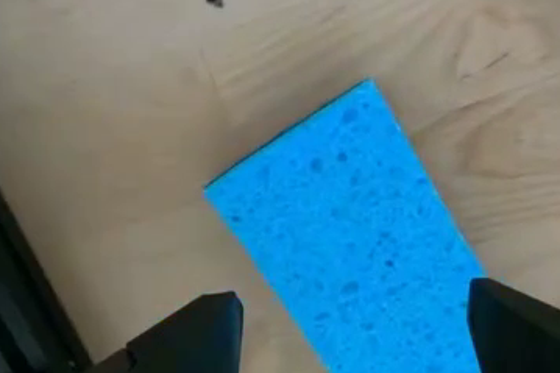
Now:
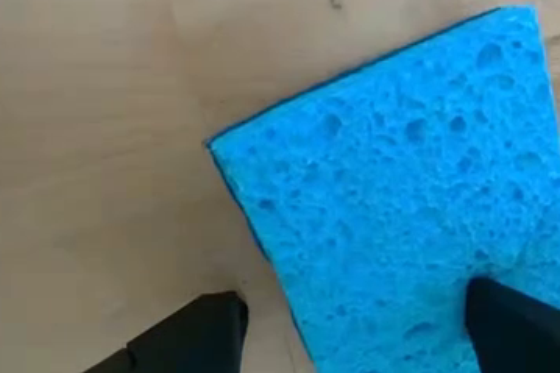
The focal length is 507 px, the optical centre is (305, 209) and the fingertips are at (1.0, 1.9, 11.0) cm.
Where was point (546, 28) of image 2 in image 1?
[463, 100]
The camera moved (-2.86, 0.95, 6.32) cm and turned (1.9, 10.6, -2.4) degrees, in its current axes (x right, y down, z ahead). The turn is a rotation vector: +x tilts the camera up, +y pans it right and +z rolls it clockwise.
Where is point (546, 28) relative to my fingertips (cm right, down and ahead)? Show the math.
In image 1: (463, 100)
Lens distortion: small
With the camera's turn undone = (463, 100) rotated by (-1.9, -10.6, 2.4) degrees = (368, 126)
Disparity in x = 368 - 546 = -178 px
Pixels from centre = 368 - 305 = 63 px
Depth = (focal length × move right - pixels from centre × move ahead) / disparity = (507 × (-2.86) - 63 × 6.32) / (-178) = (-1450.02 - 398.16) / (-178) = -1848.18 / (-178) = 10.4 cm
Right of the camera = (x - centre x) × depth / focal length = (546 - 305) × 10.4 / 507 = 4.9 cm
Down from the camera = (y - centre y) × depth / focal length = (28 - 209) × 10.4 / 507 = -3.7 cm
From the fingertips = (right, down, depth) - fingertips = (4.9, -3.7, 10.4) - (1.0, 1.9, 11.0) = (3.9, -5.6, -0.6) cm
Would the fingertips close on that exact spot? no
